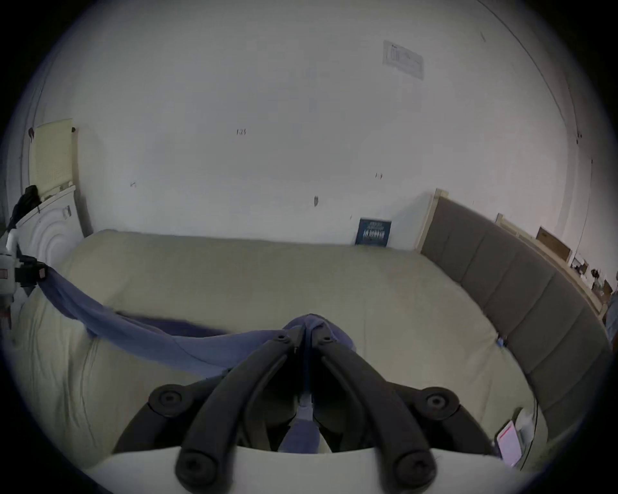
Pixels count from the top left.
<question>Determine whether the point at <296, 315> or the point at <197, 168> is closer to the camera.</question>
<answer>The point at <296, 315></answer>
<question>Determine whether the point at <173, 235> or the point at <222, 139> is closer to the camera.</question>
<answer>The point at <222, 139></answer>
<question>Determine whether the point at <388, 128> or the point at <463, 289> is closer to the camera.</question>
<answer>The point at <463, 289></answer>
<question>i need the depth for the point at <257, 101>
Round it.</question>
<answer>0.54m</answer>
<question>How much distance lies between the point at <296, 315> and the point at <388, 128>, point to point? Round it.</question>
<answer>0.79m</answer>
